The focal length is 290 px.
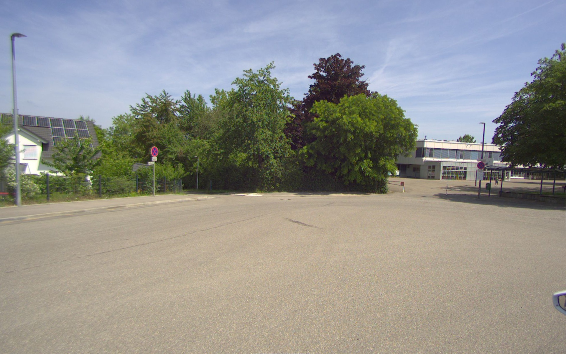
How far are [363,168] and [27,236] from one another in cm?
2435

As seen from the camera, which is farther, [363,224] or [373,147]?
[373,147]

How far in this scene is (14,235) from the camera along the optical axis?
6661 millimetres

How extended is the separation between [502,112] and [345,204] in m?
16.6

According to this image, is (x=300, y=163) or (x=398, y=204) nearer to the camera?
(x=398, y=204)

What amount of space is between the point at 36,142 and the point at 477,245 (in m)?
34.3

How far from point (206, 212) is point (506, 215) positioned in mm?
13090

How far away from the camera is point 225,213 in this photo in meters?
11.2

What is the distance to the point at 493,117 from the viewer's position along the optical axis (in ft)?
79.9

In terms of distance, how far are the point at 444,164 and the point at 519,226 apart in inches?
2184

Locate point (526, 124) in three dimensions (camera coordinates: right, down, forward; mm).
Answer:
(19030, -4161, 22871)

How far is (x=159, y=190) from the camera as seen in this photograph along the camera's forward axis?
1950 cm

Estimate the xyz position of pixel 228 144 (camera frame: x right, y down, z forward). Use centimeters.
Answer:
(-553, -321, 2811)

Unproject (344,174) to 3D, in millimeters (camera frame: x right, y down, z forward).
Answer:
(5688, -468, 27965)

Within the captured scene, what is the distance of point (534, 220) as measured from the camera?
1144 cm

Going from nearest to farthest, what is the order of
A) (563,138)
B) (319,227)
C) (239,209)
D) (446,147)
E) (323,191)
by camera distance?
1. (319,227)
2. (239,209)
3. (563,138)
4. (323,191)
5. (446,147)

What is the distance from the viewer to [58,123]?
101 ft

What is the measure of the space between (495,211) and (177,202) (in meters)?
16.1

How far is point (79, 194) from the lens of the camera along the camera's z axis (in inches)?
542

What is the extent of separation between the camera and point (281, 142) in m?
29.6

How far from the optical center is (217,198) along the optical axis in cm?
1810

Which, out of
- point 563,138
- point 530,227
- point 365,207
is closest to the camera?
point 530,227

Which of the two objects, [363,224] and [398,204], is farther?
[398,204]
